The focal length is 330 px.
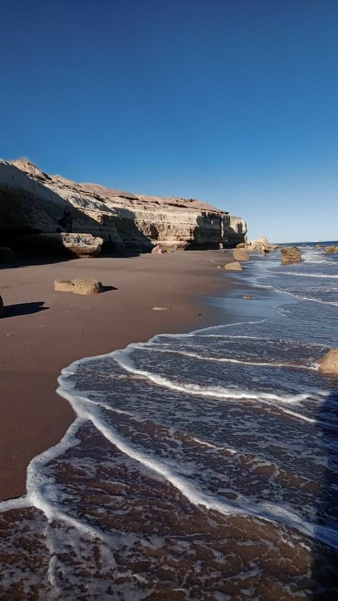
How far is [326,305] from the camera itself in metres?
8.14

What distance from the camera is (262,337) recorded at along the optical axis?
4.98m

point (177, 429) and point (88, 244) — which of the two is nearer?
point (177, 429)

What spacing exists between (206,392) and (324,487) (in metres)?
1.33

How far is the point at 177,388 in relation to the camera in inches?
121

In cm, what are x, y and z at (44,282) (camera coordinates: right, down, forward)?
(-335, -49, 900)

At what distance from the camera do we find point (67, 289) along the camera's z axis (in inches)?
303

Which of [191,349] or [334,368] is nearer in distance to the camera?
[334,368]

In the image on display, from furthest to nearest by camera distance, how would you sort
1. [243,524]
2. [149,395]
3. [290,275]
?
[290,275] > [149,395] > [243,524]

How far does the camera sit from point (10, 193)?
15336mm

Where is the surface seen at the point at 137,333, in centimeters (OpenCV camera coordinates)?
(-46, 49, 490)

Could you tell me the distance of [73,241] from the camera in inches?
656

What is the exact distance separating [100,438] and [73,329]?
2.89m

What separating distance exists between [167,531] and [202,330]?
3.93 metres

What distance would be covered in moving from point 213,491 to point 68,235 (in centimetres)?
1633

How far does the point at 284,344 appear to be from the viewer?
462 cm

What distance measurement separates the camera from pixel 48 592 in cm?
118

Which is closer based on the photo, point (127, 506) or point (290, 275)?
point (127, 506)

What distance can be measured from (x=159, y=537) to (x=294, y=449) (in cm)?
113

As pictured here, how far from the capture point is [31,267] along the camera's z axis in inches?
499

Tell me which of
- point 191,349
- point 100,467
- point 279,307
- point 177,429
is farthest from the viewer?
point 279,307

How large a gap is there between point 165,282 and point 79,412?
8336 millimetres

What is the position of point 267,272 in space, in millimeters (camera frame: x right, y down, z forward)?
(5249, -1497, 17750)
